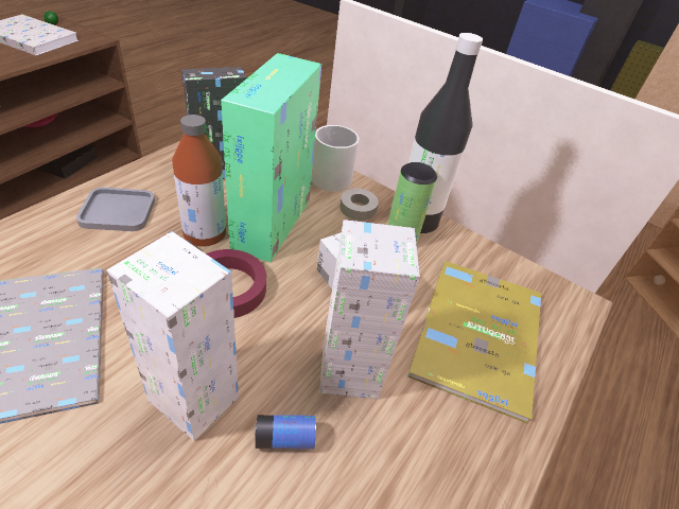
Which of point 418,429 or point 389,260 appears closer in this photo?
point 389,260

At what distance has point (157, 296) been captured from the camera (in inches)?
14.35

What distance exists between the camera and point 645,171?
902mm

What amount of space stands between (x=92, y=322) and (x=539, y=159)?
0.896 metres

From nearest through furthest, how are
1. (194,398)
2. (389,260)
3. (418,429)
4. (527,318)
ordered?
1. (389,260)
2. (194,398)
3. (418,429)
4. (527,318)

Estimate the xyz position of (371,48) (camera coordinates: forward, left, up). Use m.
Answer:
(1.116, -0.076, 0.487)

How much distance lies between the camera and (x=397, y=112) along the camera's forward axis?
1165mm

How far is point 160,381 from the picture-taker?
45.1 cm

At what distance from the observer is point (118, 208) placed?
736 millimetres

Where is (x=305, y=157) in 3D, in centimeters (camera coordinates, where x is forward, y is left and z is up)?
(70.3, 5.1, 14.4)

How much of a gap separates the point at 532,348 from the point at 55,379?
57.2 cm

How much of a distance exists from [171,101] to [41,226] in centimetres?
208.6

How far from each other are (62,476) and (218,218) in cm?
36.1

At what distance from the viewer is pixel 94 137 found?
151.5cm

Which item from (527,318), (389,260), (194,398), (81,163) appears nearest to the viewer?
(389,260)

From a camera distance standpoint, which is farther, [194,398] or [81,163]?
[81,163]

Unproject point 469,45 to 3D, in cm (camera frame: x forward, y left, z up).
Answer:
(59.6, -16.4, 26.4)

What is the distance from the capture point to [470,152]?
3.612 ft

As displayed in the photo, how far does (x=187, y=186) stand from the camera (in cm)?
62.7

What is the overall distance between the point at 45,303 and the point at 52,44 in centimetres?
108.9

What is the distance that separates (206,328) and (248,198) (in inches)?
10.23

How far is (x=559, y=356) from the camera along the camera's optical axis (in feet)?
2.070
